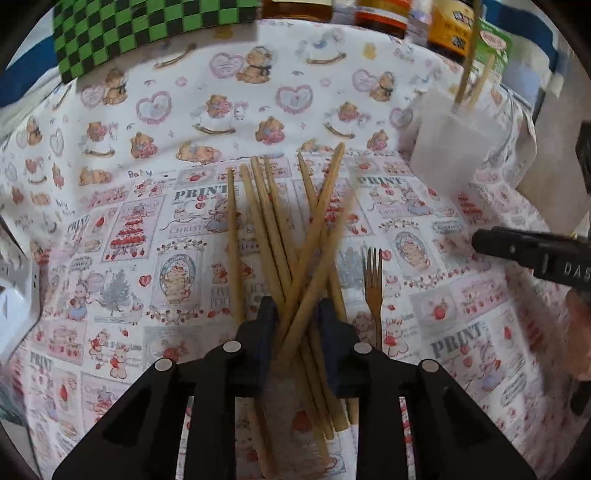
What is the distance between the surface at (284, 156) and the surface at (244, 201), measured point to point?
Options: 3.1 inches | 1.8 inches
3.1 inches

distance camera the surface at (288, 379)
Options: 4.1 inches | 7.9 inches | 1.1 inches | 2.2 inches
4.1 inches

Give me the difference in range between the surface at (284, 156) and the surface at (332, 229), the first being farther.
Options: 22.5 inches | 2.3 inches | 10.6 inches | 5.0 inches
2.3 inches

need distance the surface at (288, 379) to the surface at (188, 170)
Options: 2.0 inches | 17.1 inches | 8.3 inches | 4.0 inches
8.3 inches

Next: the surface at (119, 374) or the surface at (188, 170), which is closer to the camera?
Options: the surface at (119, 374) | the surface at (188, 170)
the surface at (119, 374)

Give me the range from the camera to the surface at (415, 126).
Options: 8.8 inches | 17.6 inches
8.8 inches

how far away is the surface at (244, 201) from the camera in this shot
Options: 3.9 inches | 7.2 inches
7.2 inches

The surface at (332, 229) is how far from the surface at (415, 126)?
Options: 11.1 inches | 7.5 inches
7.5 inches

